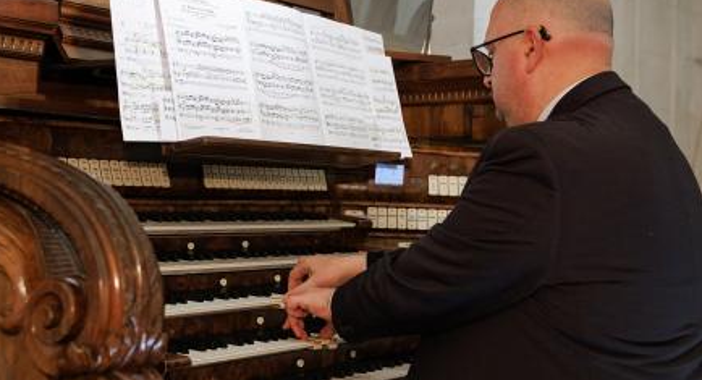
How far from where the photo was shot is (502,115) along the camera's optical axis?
7.98 ft

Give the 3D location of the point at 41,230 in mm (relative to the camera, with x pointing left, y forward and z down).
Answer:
(442, 1532, 57)

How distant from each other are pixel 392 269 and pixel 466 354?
0.70 feet

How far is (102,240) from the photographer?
1461 millimetres

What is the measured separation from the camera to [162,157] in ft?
9.89

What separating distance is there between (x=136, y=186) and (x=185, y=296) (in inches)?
15.5

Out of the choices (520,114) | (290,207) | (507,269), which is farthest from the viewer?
(290,207)

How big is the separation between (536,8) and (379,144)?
3.83 feet

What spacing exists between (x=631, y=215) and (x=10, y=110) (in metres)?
1.53

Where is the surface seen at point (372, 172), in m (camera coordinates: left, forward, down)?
(-0.07, 3.62, -0.06)

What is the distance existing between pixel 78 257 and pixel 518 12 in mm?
1175

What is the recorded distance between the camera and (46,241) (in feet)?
4.97

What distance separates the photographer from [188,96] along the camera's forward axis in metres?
2.78

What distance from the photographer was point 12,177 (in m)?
1.54

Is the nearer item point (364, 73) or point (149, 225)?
point (149, 225)

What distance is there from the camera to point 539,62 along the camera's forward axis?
2.30 metres

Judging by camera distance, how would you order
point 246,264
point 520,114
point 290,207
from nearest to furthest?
point 520,114 → point 246,264 → point 290,207

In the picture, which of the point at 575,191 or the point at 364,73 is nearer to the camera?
the point at 575,191

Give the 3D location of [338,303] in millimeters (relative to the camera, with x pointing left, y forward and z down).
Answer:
(24, 2176, 226)

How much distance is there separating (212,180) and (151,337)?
5.32ft

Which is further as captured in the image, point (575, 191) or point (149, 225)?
point (149, 225)

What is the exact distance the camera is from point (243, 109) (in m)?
2.94

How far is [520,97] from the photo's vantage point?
2.35 m
